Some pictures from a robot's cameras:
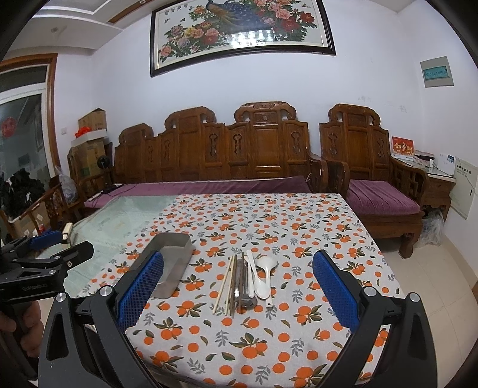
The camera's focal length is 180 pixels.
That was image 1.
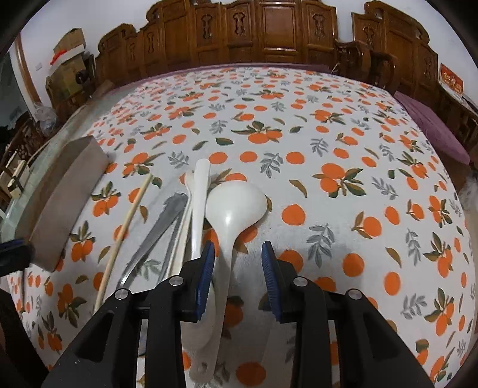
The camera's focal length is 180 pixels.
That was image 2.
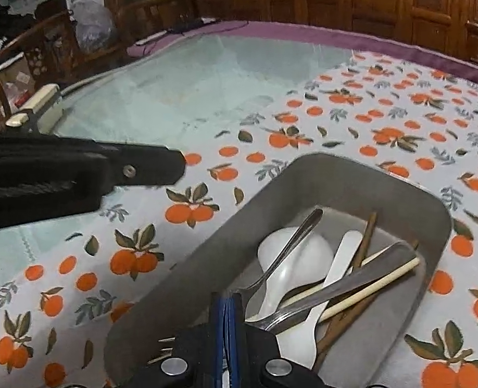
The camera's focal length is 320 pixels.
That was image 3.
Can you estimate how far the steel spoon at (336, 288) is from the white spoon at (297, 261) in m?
0.03 m
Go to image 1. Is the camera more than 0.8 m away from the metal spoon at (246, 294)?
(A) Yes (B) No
(B) No
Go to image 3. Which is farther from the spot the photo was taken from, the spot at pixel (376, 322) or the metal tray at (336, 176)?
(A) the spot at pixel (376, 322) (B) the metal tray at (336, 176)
(B) the metal tray at (336, 176)
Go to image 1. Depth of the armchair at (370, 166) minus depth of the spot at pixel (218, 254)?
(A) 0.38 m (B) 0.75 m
(B) 0.75 m
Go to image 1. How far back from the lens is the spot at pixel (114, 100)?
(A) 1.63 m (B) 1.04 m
(A) 1.63 m
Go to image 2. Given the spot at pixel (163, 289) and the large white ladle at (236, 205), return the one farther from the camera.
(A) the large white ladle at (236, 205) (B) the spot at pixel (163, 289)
(A) the large white ladle at (236, 205)
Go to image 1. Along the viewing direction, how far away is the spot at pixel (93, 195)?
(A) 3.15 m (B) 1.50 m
(B) 1.50 m
